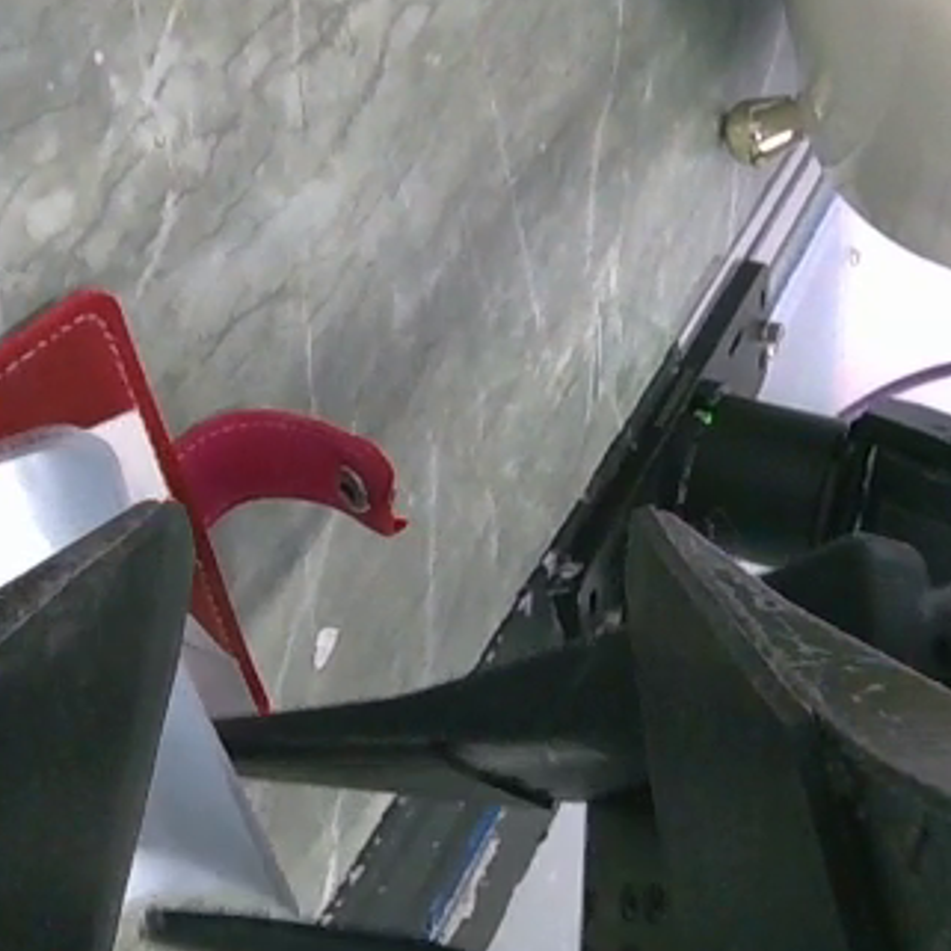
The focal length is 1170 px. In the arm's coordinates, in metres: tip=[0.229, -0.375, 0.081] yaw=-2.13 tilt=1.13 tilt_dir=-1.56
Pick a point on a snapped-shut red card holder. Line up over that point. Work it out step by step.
Snapped-shut red card holder: pixel (69, 368)
Spot straight below the gripper: (96, 441)
Gap right in the picture: about 0.006 m, ignoring height (the point only appears left of the landing spot because of the viewpoint)
Gap up in the picture: about 0.008 m
Picture right, in the arm's axes = (cos(yaw), sin(yaw)) = (cos(-2.13), sin(-2.13)) = (-0.531, -0.848)
Picture up, in the arm's axes = (-sin(yaw), cos(yaw)) = (0.848, -0.531)
Move = gap right * picture right + gap up * picture up = 0.006 * (-0.531, -0.848) + 0.008 * (0.848, -0.531) = (0.004, -0.009) m
Target = tip + move = (0.229, -0.375) + (0.004, -0.009) = (0.233, -0.384) m
Distance to move = sqrt(0.004^2 + (-0.009)^2) = 0.010 m
Lined up already (within 0.02 m)? 0.010 < 0.02, so yes
